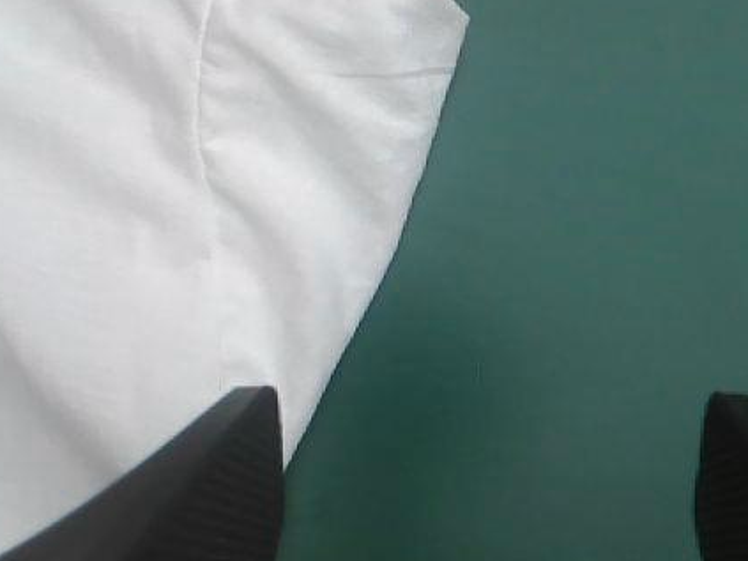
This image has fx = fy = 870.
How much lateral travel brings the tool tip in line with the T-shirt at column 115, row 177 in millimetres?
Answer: left: 117
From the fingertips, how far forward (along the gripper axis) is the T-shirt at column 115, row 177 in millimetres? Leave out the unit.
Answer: 161
